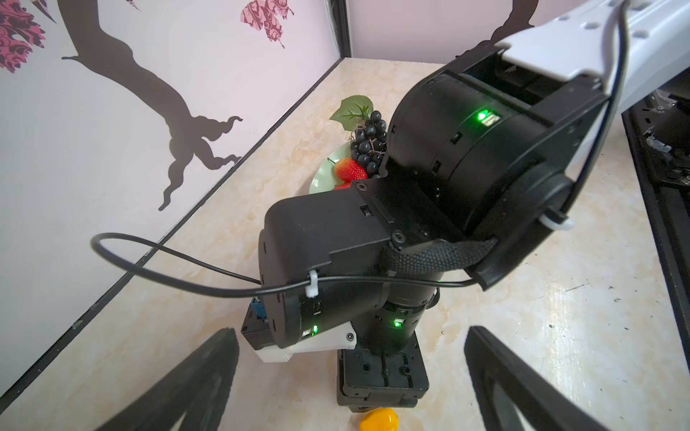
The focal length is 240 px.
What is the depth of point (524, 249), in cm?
11.2
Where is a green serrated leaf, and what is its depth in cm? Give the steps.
Pixel: (355, 108)
Edge pixels: (342, 125), (364, 96)
Size in pixels = √((364 - 342)² + (125 - 96)²) = 36 px
Actual size ≈ 6.3 cm
Depth = focal length × actual size / size in pixels = 240 × 6.3 / 36 = 42.0 cm
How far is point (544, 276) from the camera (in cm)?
31.7
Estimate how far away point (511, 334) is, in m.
0.284
